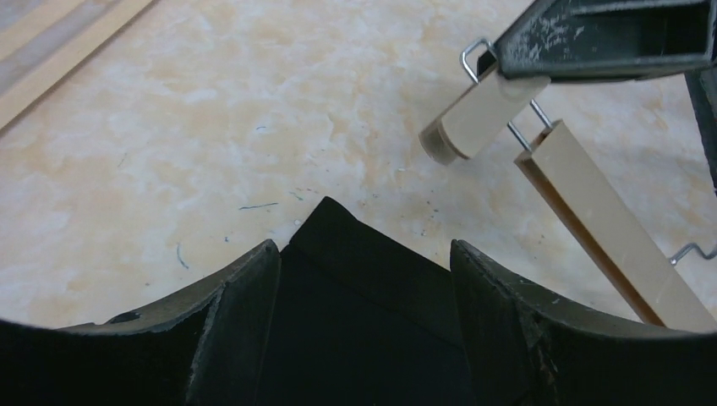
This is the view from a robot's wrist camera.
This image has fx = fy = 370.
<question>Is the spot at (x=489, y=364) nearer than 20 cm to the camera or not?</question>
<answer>Yes</answer>
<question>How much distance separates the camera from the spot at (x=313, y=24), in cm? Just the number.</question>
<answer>33.5</answer>
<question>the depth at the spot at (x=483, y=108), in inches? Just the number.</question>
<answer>5.8</answer>
